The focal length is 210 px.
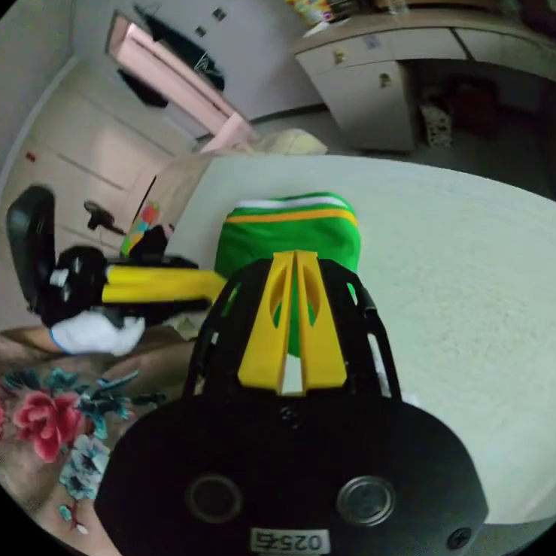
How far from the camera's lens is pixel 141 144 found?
2335mm

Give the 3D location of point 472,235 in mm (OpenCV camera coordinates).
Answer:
(214, -40, 167)

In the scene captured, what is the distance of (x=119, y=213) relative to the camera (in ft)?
8.42

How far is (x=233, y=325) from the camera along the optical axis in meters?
0.08

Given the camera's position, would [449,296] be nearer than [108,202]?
Yes

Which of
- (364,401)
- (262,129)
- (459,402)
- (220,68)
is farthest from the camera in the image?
(262,129)

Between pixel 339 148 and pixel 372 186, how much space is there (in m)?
1.21

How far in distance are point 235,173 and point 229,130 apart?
2488mm

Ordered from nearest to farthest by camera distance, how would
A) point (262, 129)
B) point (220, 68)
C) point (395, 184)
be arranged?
point (395, 184)
point (220, 68)
point (262, 129)

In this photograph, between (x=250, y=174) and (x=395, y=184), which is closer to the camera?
(x=395, y=184)

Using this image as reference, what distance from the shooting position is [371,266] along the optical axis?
23.7 cm

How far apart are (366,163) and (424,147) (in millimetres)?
1055

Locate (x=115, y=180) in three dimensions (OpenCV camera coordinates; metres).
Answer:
(-2.381, -1.307, 2.336)

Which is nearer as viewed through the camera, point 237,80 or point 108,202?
point 237,80

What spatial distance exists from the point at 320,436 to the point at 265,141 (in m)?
1.06

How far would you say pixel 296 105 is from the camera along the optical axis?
147.9 centimetres

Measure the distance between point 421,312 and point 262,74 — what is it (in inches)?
79.02

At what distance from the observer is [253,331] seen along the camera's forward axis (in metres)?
0.08

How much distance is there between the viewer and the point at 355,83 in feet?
2.02

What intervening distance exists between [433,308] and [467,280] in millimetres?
48

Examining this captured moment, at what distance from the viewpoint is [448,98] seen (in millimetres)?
627

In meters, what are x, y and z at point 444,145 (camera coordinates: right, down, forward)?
(0.908, -0.705, 0.779)

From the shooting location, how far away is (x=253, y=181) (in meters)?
0.42
